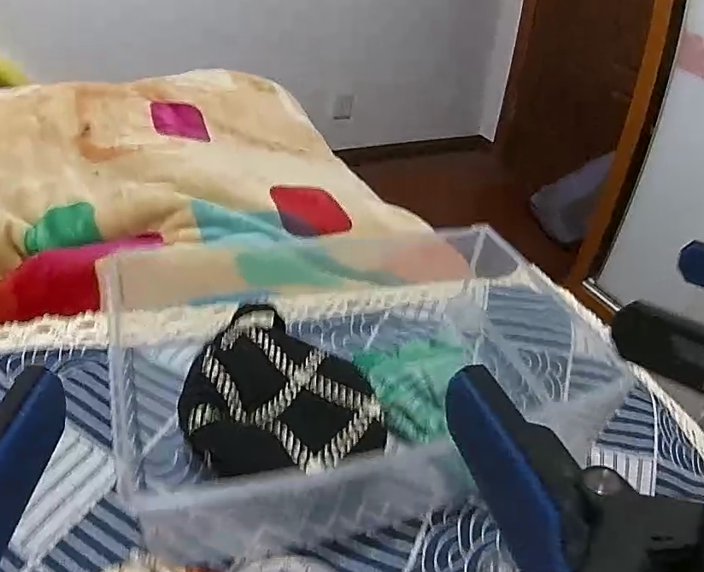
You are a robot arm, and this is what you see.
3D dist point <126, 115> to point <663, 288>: 134.0 cm
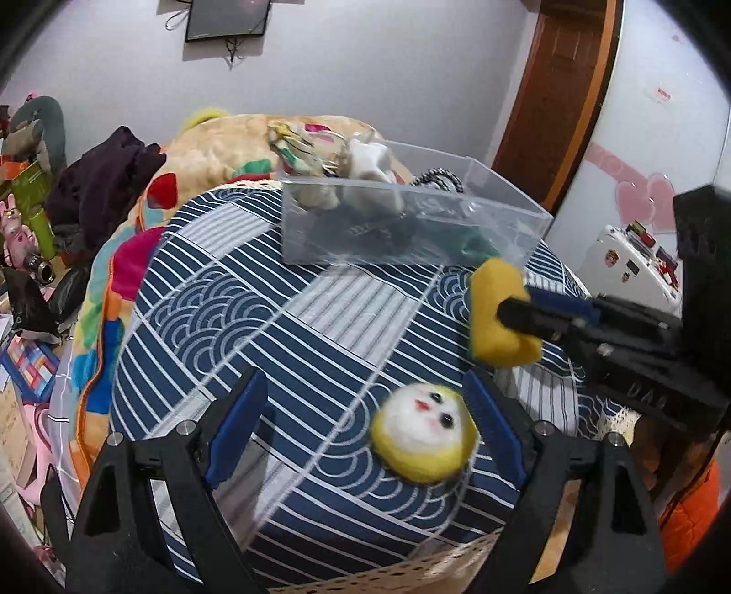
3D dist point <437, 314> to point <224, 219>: 21.2 cm
